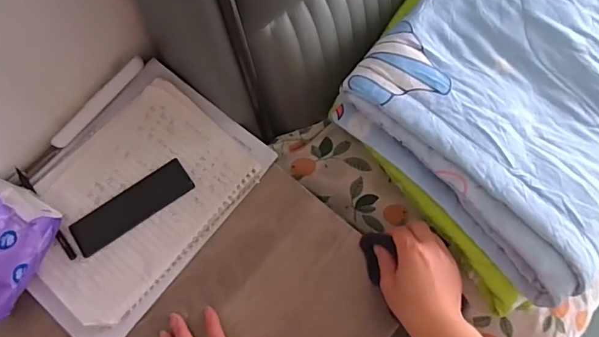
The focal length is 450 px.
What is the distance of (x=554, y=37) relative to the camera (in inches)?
20.03

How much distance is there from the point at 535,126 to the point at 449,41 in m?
0.124

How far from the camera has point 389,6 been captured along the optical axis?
1.801 ft

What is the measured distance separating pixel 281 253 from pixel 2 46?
1.160 ft

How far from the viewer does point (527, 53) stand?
510 mm

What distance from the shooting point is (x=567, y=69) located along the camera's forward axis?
514mm

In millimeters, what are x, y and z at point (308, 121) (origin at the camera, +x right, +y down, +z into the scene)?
(9, -61, 587)

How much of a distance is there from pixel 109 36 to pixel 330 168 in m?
0.313

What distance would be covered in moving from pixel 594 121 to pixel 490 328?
264 mm

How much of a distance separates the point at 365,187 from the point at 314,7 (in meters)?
0.230

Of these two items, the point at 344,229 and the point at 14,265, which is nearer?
the point at 14,265

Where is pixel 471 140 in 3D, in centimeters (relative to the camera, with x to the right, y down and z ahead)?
(16.8, -2.9, 46.9)

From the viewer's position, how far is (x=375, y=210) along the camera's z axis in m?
0.583

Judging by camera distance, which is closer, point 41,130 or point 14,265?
point 14,265

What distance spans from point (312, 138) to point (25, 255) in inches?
14.27

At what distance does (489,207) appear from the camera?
0.468 m

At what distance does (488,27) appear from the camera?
0.507 m

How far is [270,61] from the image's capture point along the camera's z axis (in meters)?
0.486

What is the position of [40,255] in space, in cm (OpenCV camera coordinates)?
(-27.3, 9.2, 45.9)

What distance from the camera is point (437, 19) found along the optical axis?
50.2cm
